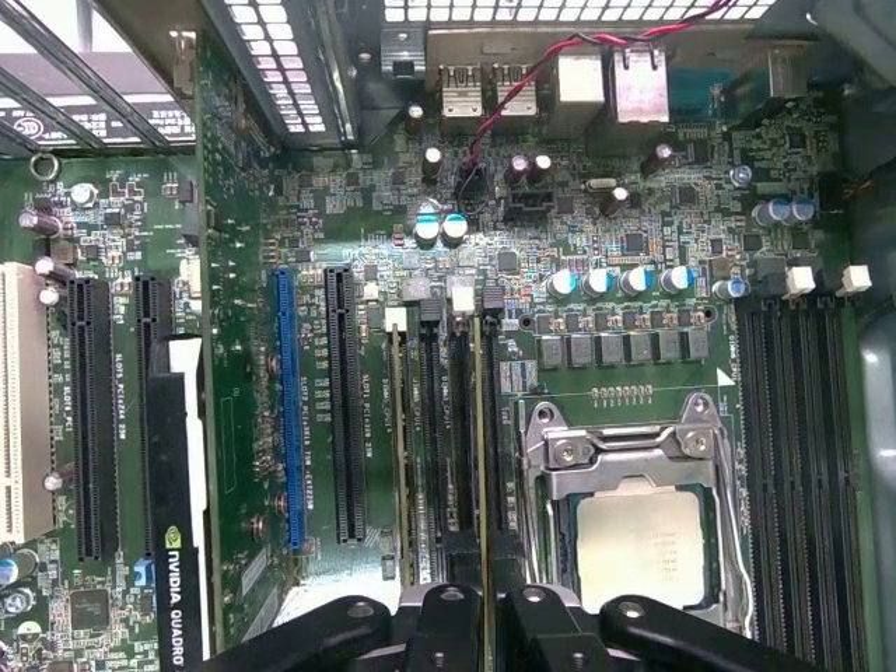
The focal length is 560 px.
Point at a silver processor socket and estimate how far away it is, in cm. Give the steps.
Pixel: (639, 527)
Opposite edges: (522, 521), (735, 511)
Size in pixels = √((735 - 522)² + (521 - 511)²) = 213 px
Real size ≈ 7.4 cm
Depth = focal length × real size / size in pixels = 560 × 7.4 / 213 = 19.5 cm
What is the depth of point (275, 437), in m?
0.16
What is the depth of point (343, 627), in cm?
9.9
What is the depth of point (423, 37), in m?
0.16
